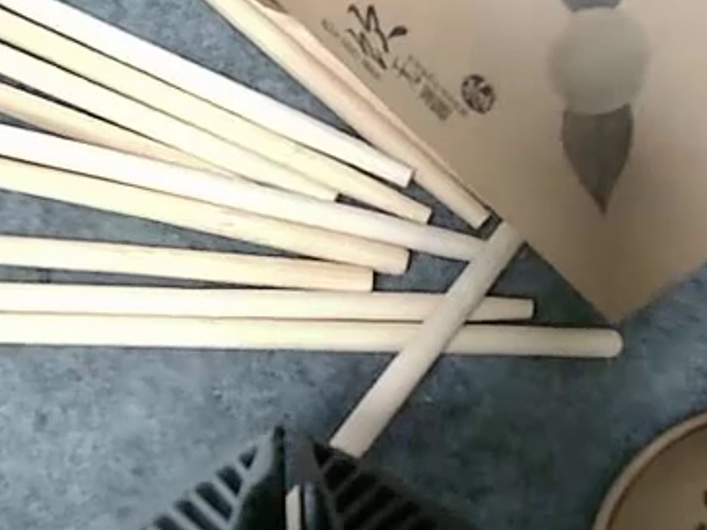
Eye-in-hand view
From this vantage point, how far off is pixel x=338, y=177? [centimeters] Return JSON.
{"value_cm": 16.7}
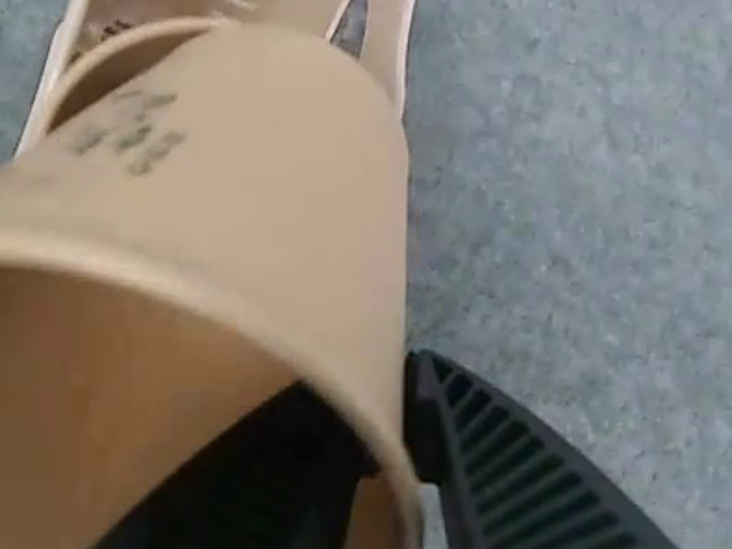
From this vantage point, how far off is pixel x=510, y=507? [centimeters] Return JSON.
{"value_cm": 9.7}
